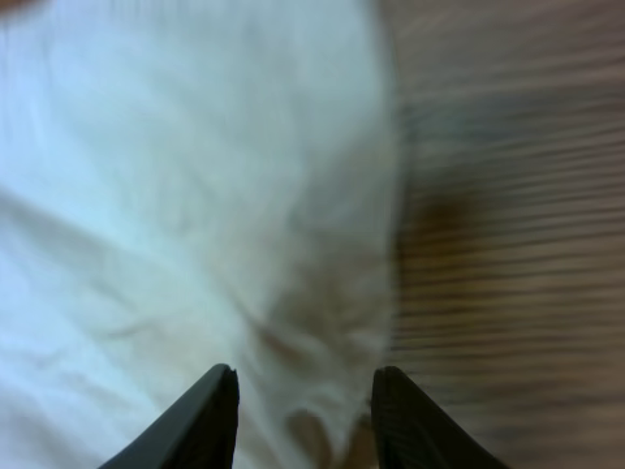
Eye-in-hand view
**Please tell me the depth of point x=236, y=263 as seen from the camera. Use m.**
0.155 m

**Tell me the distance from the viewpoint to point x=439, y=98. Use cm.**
13.4 cm

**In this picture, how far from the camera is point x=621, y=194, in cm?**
12.6 cm

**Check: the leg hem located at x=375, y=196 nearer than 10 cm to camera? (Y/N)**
N

